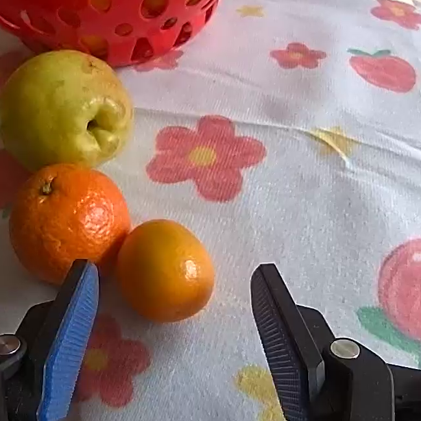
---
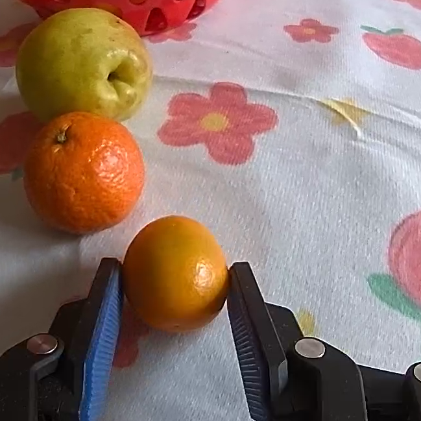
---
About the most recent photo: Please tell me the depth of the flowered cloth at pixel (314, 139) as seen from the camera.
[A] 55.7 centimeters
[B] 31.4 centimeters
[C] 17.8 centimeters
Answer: C
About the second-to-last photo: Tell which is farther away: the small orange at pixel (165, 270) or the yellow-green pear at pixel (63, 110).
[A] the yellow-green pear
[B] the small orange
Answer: A
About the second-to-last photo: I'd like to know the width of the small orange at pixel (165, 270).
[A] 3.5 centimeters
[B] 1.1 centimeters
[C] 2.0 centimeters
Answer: A
